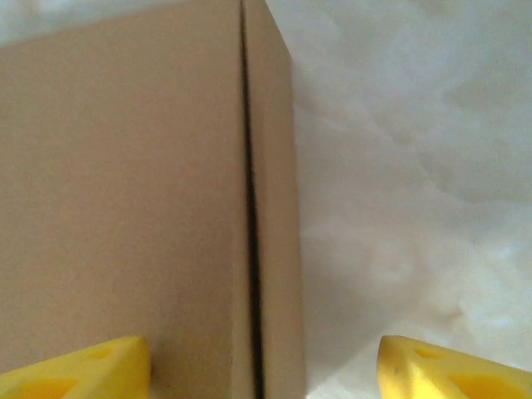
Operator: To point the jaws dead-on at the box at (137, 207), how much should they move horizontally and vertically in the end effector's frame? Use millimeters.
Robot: Left by 39mm, up by 28mm
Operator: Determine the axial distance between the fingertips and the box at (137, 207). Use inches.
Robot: Roughly 1.2in
